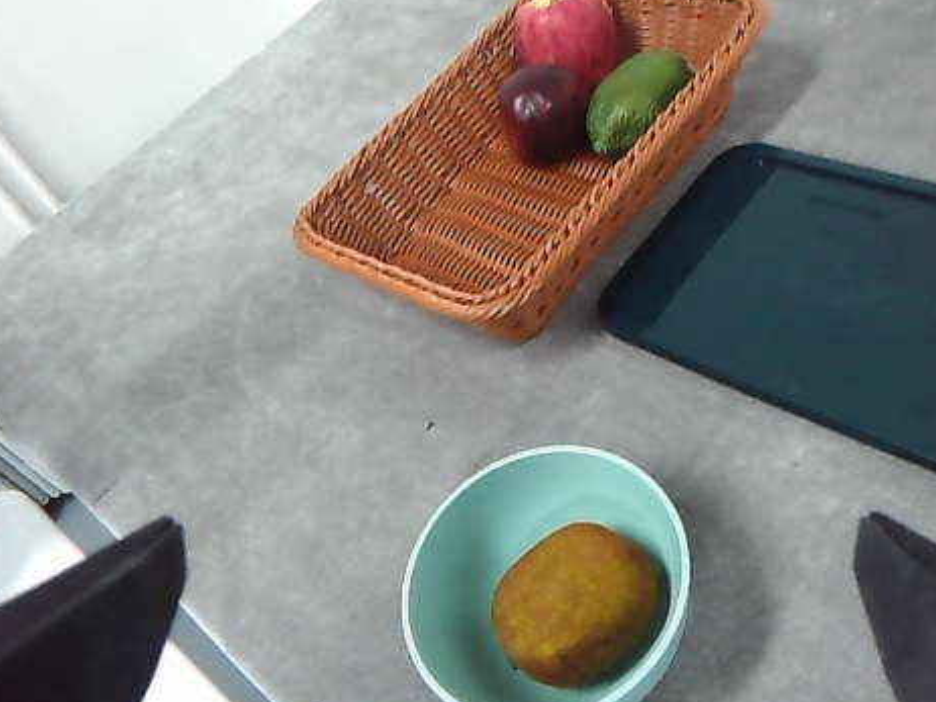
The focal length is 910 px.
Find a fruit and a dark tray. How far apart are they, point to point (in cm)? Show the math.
Fruit: at (581, 603), depth ≈ 36.3 cm
Dark tray: at (906, 316), depth ≈ 45.2 cm
Difference in the image plane ≈ 20.3 cm
Depth difference = 45.2 − 36.3 = 8.9 cm
Straight-line distance = √(difference in the image plane² + depth difference²) = √(20.3² + 8.9²) = 22.2 cm
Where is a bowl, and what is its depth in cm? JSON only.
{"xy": [455, 648], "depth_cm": 37.9}
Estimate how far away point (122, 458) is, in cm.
56.5
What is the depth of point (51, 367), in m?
0.65
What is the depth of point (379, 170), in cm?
59.3
